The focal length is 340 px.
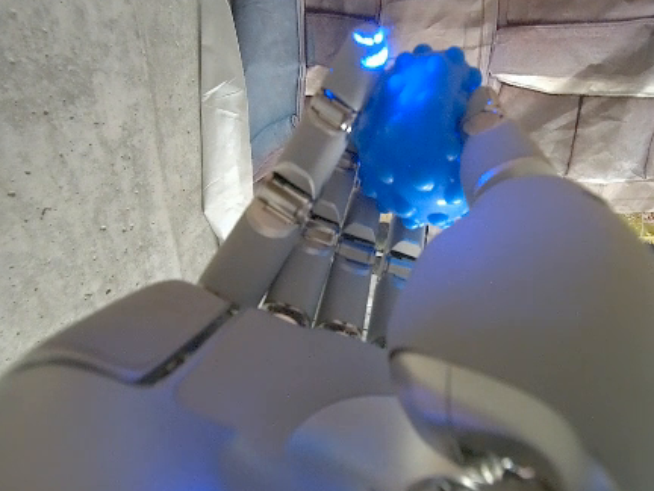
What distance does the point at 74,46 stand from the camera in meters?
0.46

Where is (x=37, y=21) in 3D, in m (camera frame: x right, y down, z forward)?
(-0.307, -0.222, 0.411)

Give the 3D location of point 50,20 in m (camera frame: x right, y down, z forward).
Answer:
(-0.303, -0.231, 0.424)

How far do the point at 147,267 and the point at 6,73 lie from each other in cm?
33.2

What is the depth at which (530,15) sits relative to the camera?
0.53 m

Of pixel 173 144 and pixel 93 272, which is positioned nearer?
pixel 93 272

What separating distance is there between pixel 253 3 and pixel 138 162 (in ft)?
1.08

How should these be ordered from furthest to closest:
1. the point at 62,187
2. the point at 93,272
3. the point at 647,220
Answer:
the point at 647,220
the point at 93,272
the point at 62,187

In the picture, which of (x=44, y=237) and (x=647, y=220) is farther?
(x=647, y=220)

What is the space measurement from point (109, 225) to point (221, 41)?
0.36 meters

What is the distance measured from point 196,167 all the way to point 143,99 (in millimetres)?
186

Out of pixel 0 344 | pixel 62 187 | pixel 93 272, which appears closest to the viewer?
pixel 0 344

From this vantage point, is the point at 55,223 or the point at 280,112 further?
the point at 280,112

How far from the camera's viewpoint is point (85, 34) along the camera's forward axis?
0.47 m

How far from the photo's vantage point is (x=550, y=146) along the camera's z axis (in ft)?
2.03

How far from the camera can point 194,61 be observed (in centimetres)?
68.9

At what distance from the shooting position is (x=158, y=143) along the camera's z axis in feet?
2.07

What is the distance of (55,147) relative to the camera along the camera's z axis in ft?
1.49

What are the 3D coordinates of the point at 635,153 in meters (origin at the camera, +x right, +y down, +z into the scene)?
(0.608, -0.167, 0.596)

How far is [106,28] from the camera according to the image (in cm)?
49.5

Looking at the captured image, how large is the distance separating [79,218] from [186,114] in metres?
0.28

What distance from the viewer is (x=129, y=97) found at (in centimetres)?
55.4

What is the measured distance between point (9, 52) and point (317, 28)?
1.539 feet
